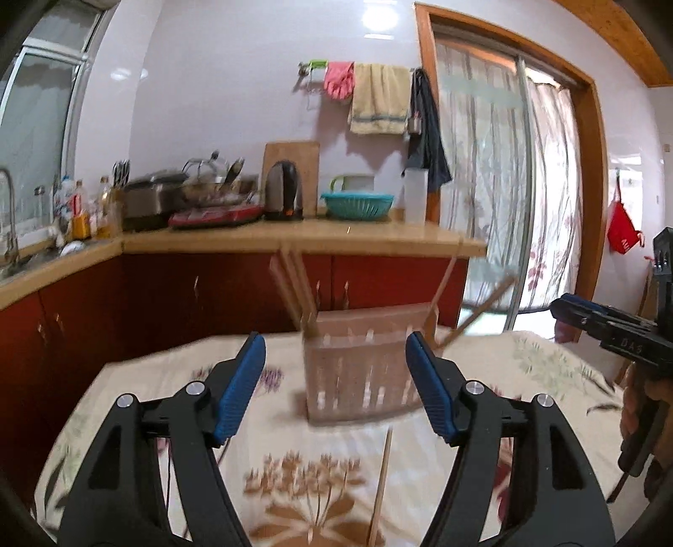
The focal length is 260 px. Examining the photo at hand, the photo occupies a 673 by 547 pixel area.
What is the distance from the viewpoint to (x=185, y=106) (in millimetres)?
1022

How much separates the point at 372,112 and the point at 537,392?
1126 mm

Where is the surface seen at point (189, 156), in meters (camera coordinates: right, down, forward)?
(-0.769, -0.603, 1.100)

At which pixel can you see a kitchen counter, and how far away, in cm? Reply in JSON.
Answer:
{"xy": [295, 242], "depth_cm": 62.8}

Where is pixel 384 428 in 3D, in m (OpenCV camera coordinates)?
(0.066, 0.214, 0.301)

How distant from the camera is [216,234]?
0.678 meters

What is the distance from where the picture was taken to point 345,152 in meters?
1.092

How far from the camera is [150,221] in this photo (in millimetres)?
797

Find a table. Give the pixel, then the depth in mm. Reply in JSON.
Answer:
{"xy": [139, 379], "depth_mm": 337}

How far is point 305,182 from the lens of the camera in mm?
1076

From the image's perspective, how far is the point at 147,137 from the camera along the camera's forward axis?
106.6 centimetres

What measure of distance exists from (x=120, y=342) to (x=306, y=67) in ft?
4.451

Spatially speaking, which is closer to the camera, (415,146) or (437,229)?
(437,229)

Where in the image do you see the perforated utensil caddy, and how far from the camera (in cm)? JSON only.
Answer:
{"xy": [358, 370], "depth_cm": 27.8}

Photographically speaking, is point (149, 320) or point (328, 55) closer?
point (149, 320)

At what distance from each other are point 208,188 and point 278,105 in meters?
0.594

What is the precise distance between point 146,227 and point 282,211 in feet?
1.825

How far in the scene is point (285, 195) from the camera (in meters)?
0.879

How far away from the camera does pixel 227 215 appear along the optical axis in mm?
764

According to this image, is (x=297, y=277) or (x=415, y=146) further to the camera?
(x=415, y=146)
